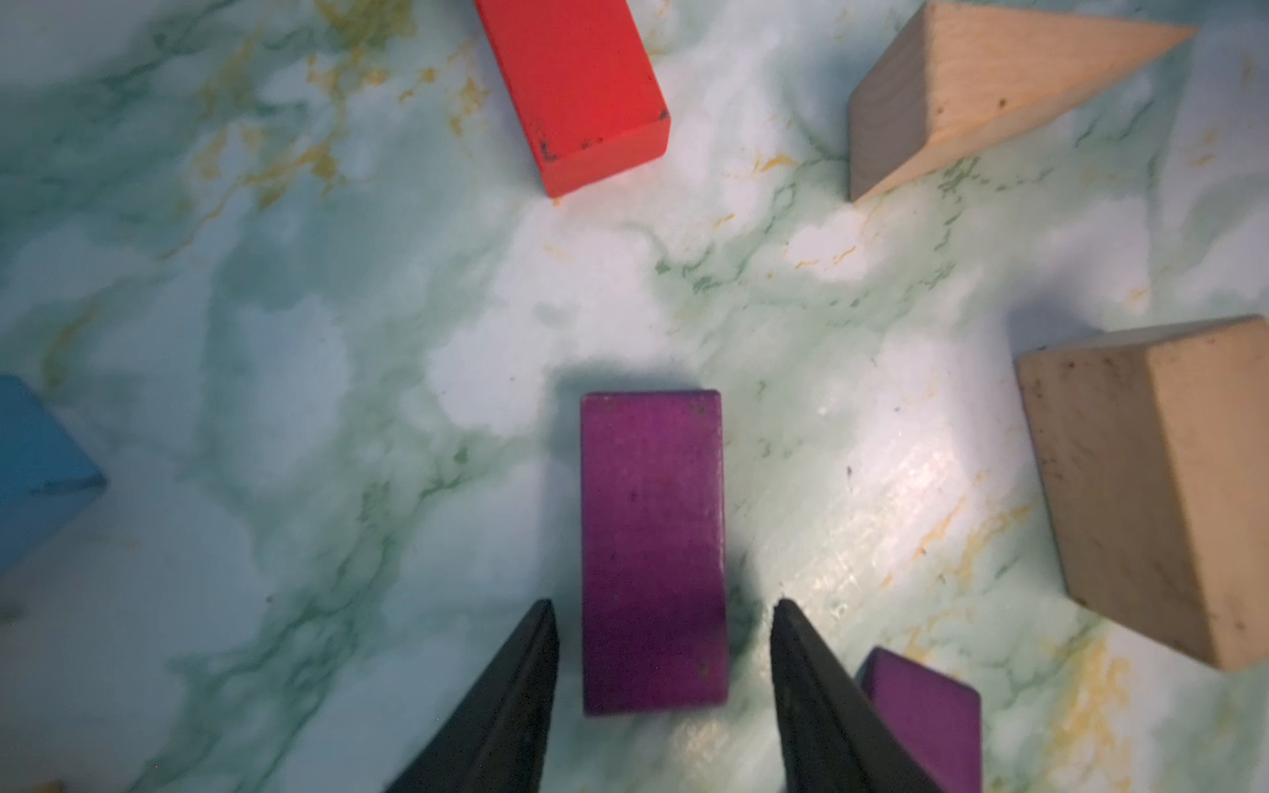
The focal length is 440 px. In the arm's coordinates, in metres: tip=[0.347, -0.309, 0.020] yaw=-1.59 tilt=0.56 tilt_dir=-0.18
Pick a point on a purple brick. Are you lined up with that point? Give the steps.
Purple brick: pixel (654, 587)
Where the gripper would land: (656, 622)
Offset right in the image ≈ -0.001 m
Offset up in the image ≈ 0.009 m
Image right, in the arm's axes = (cos(yaw), sin(yaw)) = (cos(-1.59), sin(-1.59)) = (-0.019, -1.000)
Image up, in the arm's axes = (-sin(yaw), cos(yaw)) = (1.000, -0.019)
Move = offset right · image right + offset up · image up = -0.001 · (-0.019, -1.000) + 0.009 · (1.000, -0.019) = (0.009, 0.001) m
Goal = tip + move = (0.347, -0.309) + (0.009, 0.001) = (0.356, -0.308) m
Length of the move = √(0.009² + 0.001²) = 0.009 m
Lined up (within 0.02 m)? 0.009 < 0.02, so yes
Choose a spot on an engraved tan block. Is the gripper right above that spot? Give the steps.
Engraved tan block: pixel (1147, 406)
Where the gripper would land: (656, 622)
Offset right in the image ≈ 0.096 m
Offset up in the image ≈ 0.043 m
Image right, in the arm's axes = (cos(yaw), sin(yaw)) = (cos(-1.59), sin(-1.59)) = (-0.019, -1.000)
Image up, in the arm's axes = (-sin(yaw), cos(yaw)) = (1.000, -0.019)
Move = offset right · image right + offset up · image up = 0.096 · (-0.019, -1.000) + 0.043 · (1.000, -0.019) = (0.041, -0.097) m
Goal = tip + move = (0.347, -0.309) + (0.041, -0.097) = (0.388, -0.406) m
Length of the move = √(0.041² + (-0.097)²) = 0.105 m
Lined up (within 0.02 m)? 0.105 ≥ 0.02, so no
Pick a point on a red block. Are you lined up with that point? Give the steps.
Red block: pixel (575, 64)
Where the gripper would land: (656, 622)
Offset right in the image ≈ -0.018 m
Offset up in the image ≈ 0.109 m
Image right, in the arm's axes = (cos(yaw), sin(yaw)) = (cos(-1.59), sin(-1.59)) = (-0.019, -1.000)
Image up, in the arm's axes = (-sin(yaw), cos(yaw)) = (1.000, -0.019)
Move = offset right · image right + offset up · image up = -0.018 · (-0.019, -1.000) + 0.109 · (1.000, -0.019) = (0.109, 0.016) m
Goal = tip + move = (0.347, -0.309) + (0.109, 0.016) = (0.456, -0.293) m
Length of the move = √(0.109² + 0.016²) = 0.110 m
Lined up (within 0.02 m)? 0.110 ≥ 0.02, so no
